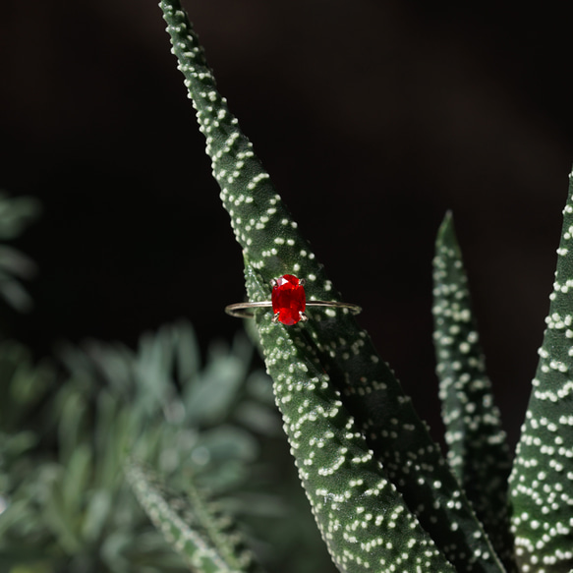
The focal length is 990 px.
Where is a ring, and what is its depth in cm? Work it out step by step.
Location: (286, 303)
Edge pixels: (225, 307), (357, 305)
Span in pixels = √((357 - 225)² + (307 - 305)²) = 132 px
Physical span ≈ 1.7 cm
Distance from the camera = focal length × physical span / span in pixels = 990 × 1.7 / 132 = 12.8 cm
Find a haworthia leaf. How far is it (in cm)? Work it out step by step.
Location: (468, 399)
Edge pixels: (444, 219), (509, 570)
Span in pixels = √((509 - 444)² + (570 - 219)²) = 357 px
Physical span ≈ 5.7 cm
Distance from the camera = focal length × physical span / span in pixels = 990 × 5.7 / 357 = 15.8 cm
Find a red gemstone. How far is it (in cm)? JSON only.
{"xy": [288, 299], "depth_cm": 12.9}
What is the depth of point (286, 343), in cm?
13.1
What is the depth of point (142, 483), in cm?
17.2
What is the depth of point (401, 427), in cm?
13.8
